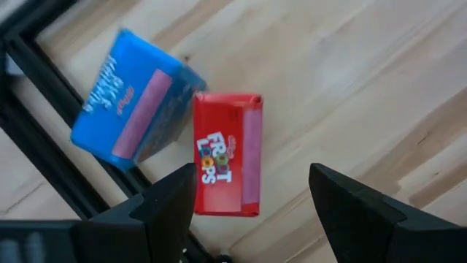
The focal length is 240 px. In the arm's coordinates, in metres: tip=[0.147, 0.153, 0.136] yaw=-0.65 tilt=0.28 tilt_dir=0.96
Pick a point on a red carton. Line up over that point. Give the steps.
Red carton: at (227, 153)
Going straight down, the gripper lands at: (253, 163)
Gap right in the picture ≈ -0.015 m
Gap up in the picture ≈ 0.006 m
Picture right, in the arm's axes = (cos(yaw), sin(yaw)) = (cos(-0.65), sin(-0.65)) = (0.796, -0.605)
Picture up, in the arm's axes = (-sin(yaw), cos(yaw)) = (0.605, 0.796)
Move = gap right * picture right + gap up * picture up = -0.015 * (0.796, -0.605) + 0.006 * (0.605, 0.796) = (-0.008, 0.014) m
Target = tip + move = (0.147, 0.153) + (-0.008, 0.014) = (0.139, 0.167) m
Distance to move = sqrt((-0.008)^2 + 0.014^2) = 0.016 m
Lined up before moving (within 0.02 m)? 0.016 < 0.02, so yes
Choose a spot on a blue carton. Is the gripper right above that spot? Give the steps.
Blue carton: at (128, 109)
Going straight down, the gripper lands at: (253, 163)
Gap right in the picture ≈ -0.069 m
Gap up in the picture ≈ 0.032 m
Picture right, in the arm's axes = (cos(yaw), sin(yaw)) = (cos(-0.65), sin(-0.65)) = (0.796, -0.605)
Picture up, in the arm's axes = (-sin(yaw), cos(yaw)) = (0.605, 0.796)
Move = gap right * picture right + gap up * picture up = -0.069 * (0.796, -0.605) + 0.032 * (0.605, 0.796) = (-0.036, 0.067) m
Target = tip + move = (0.147, 0.153) + (-0.036, 0.067) = (0.111, 0.220) m
Distance to move = sqrt((-0.036)^2 + 0.067^2) = 0.076 m
Lined up (within 0.02 m)? 0.076 >= 0.02, so no
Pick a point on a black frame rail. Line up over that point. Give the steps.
Black frame rail: at (53, 89)
Going straight down, the gripper lands at: (253, 163)
Gap right in the picture ≈ -0.198 m
Gap up in the picture ≈ 0.057 m
Picture right, in the arm's axes = (cos(yaw), sin(yaw)) = (cos(-0.65), sin(-0.65)) = (0.796, -0.605)
Picture up, in the arm's axes = (-sin(yaw), cos(yaw)) = (0.605, 0.796)
Move = gap right * picture right + gap up * picture up = -0.198 * (0.796, -0.605) + 0.057 * (0.605, 0.796) = (-0.123, 0.165) m
Target = tip + move = (0.147, 0.153) + (-0.123, 0.165) = (0.024, 0.318) m
Distance to move = sqrt((-0.123)^2 + 0.165^2) = 0.206 m
Lined up before moving (within 0.02 m)? 0.206 >= 0.02, so no
